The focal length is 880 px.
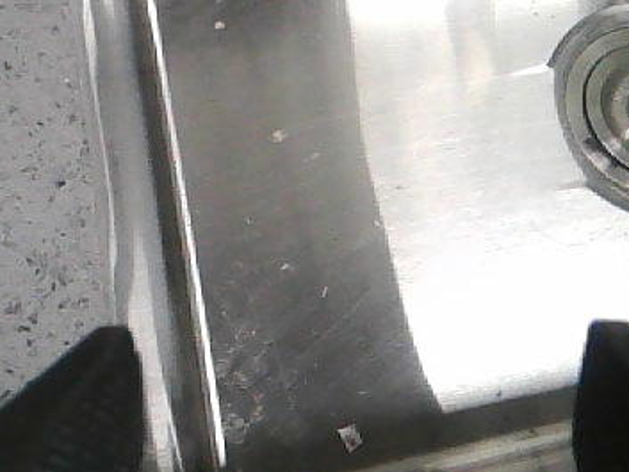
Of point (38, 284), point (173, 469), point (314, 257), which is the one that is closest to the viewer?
point (38, 284)

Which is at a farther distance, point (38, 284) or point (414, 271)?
point (414, 271)

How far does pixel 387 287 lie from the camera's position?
17.98 inches

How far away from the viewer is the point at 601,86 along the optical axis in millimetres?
499

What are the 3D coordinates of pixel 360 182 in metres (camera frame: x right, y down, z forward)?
(0.025, -0.029, 0.468)

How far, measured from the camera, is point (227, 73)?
1.548 feet

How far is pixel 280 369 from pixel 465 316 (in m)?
0.100

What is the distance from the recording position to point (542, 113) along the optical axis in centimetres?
49.1

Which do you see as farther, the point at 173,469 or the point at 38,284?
the point at 173,469

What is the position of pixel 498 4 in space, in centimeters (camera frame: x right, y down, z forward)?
(10.8, -13.7, 50.3)

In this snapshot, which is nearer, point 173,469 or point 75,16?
point 75,16

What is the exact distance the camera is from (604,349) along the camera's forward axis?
0.349 feet

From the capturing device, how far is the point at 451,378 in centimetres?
45.0

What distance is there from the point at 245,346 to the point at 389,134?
0.450 ft

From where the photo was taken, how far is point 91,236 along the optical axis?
0.241m

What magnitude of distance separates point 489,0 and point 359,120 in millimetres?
112

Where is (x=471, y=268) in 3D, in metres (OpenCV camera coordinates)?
(0.083, 0.017, 0.464)

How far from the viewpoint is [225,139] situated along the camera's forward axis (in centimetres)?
46.3

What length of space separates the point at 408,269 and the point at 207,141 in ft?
0.412

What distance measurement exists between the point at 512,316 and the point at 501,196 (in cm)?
6.5

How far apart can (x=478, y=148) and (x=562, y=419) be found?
149 millimetres

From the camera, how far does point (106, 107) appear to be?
254 mm

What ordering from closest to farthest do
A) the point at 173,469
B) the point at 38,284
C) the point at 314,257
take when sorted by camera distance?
the point at 38,284
the point at 173,469
the point at 314,257
